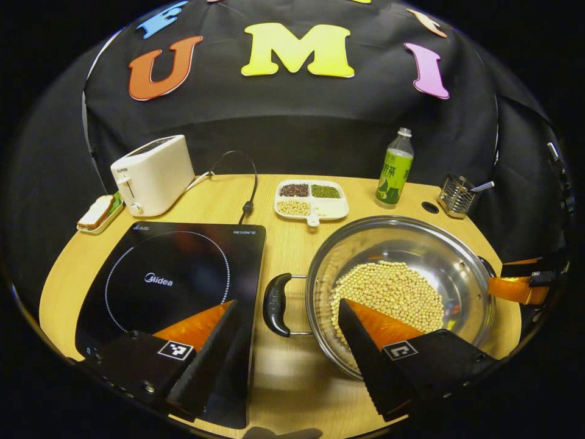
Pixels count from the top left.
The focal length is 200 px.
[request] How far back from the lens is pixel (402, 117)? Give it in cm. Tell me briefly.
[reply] Pixel (402, 117) sits about 48 centimeters away.
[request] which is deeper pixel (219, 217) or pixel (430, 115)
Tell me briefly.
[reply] Farther: pixel (430, 115)
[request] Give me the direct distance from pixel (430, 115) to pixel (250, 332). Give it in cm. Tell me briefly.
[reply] Estimated: 80 centimeters.
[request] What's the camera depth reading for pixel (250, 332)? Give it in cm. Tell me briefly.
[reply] Maybe 16 centimeters.
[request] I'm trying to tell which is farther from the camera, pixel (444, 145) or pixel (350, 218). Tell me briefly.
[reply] Probably pixel (444, 145).
